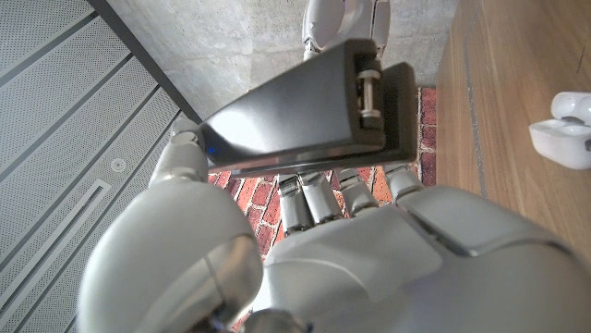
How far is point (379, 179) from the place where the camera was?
66.8 centimetres

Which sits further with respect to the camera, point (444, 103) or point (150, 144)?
point (150, 144)

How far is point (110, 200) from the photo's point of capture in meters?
1.140

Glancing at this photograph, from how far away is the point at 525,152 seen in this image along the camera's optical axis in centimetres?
24.6

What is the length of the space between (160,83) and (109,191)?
0.665m

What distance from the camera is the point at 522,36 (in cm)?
28.4

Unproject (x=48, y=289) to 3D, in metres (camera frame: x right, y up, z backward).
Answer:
(-1.124, -0.500, -0.956)

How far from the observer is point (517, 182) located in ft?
0.828

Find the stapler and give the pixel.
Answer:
(295,116)

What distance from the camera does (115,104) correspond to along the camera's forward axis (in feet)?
3.721

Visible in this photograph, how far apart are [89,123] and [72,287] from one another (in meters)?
0.757

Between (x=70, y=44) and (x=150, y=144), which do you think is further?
(x=150, y=144)

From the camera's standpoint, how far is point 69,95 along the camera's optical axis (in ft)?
3.205

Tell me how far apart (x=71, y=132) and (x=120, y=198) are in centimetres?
37.5

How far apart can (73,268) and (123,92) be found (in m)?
0.876

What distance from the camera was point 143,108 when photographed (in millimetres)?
1254

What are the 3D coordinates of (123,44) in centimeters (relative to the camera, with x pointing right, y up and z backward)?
(-93.1, 64.4, -114.3)

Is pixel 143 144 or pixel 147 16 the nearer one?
pixel 147 16
